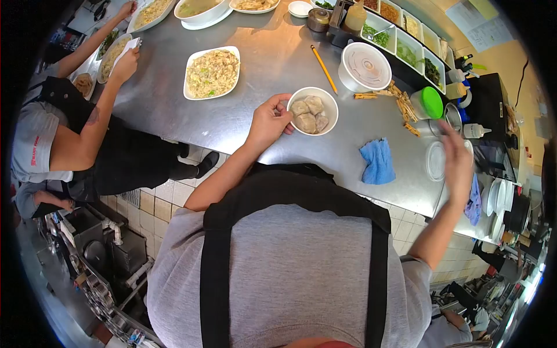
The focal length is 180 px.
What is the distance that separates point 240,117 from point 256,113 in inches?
4.70

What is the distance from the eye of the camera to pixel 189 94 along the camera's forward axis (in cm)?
36.1

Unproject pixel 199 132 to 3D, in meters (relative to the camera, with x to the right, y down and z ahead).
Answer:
(-0.222, -0.134, 0.416)

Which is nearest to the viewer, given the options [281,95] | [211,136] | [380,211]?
[380,211]

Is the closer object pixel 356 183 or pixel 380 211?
pixel 380 211

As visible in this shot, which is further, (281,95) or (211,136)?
(211,136)

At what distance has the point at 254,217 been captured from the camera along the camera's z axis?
0.199 m

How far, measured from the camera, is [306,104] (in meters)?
0.370

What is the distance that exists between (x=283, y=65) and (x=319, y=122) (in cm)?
19.0

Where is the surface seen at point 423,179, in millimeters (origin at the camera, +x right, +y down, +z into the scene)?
(474, -15, 469)

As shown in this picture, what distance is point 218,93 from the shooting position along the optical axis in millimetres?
365

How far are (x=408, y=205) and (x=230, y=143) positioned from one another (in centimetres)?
57.0

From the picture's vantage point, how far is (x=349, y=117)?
424 millimetres

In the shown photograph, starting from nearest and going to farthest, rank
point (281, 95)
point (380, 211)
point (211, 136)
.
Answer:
point (380, 211) < point (281, 95) < point (211, 136)

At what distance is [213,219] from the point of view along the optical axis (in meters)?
0.200

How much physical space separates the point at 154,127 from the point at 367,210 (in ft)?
1.863

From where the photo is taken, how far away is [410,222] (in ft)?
4.603

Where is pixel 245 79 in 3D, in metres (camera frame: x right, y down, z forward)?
(-0.100, -0.271, 0.400)

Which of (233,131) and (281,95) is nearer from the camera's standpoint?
(281,95)

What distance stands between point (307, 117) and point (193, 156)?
1.162m

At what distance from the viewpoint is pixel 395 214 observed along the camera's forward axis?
1383mm

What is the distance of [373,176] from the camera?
44.0cm

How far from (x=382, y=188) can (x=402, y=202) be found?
0.320 ft
